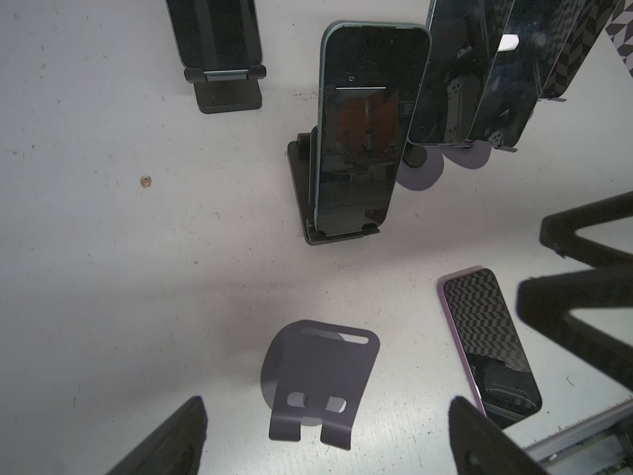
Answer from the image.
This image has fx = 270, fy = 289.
How much is the distance from the surface at 321,350 to the grey stand near 319,369 (millimetres)? Roughly is fine. Format: JSON

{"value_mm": 14}

Depth reading at the grey stand near 319,369 (millimetres)? Roughly is fine. Format: JSON

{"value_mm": 167}

Which is the more faraway one, the surface at 198,411 or the surface at 497,152? Format: JSON

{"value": "surface at 497,152"}

The surface at 546,80 and the surface at 462,178: distance (millimetres)? Roughly is fine. Format: JSON

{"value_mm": 115}

In this picture, how far from the camera is the surface at 321,350 (millimetres)? Roughly is fine. Format: JSON

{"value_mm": 163}

Taking depth into account, what's the distance between the surface at 467,189 and the surface at 198,411 (millimetres)? Roughly is fine. Format: JSON

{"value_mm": 364}

Could you check if the surface at 467,189 is closer to the camera than 860 millimeters? Format: JSON

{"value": true}

